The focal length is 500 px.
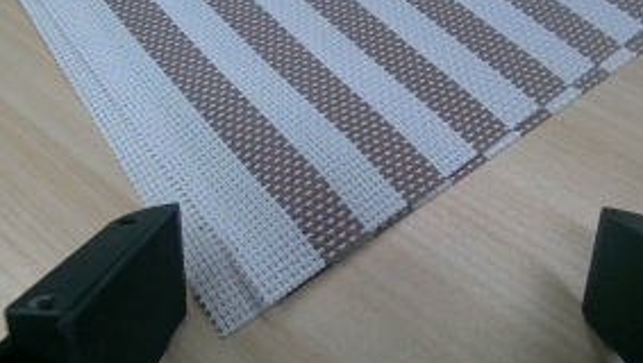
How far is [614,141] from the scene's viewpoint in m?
0.121

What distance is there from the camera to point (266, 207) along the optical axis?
0.114 meters

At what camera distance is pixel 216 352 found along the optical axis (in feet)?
0.323

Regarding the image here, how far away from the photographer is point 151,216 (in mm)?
76

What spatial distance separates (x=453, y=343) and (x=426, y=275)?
0.049 feet

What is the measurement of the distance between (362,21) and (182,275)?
9.1cm

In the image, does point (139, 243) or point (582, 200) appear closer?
point (139, 243)

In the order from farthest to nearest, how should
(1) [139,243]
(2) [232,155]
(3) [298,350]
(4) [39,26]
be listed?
(4) [39,26] → (2) [232,155] → (3) [298,350] → (1) [139,243]

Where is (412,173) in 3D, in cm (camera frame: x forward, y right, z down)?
(11.7, 2.2, -0.2)

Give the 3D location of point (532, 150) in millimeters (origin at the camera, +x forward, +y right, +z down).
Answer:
(120, 52, -8)

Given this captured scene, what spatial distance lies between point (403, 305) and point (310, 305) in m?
0.019

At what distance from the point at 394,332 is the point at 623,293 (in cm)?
4.2

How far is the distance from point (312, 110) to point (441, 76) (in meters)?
0.036

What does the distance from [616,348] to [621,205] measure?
0.133 ft

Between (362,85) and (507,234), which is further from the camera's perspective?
(362,85)

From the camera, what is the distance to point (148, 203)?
0.377 ft

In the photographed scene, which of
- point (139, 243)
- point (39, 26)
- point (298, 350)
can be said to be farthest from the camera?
point (39, 26)

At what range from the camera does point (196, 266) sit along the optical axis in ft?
0.352

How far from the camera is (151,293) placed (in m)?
0.072

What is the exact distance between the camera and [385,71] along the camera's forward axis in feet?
0.434

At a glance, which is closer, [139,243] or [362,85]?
[139,243]

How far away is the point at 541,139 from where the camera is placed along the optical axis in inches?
4.79

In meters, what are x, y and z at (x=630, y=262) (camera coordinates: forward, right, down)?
(0.076, 0.049, 0.013)
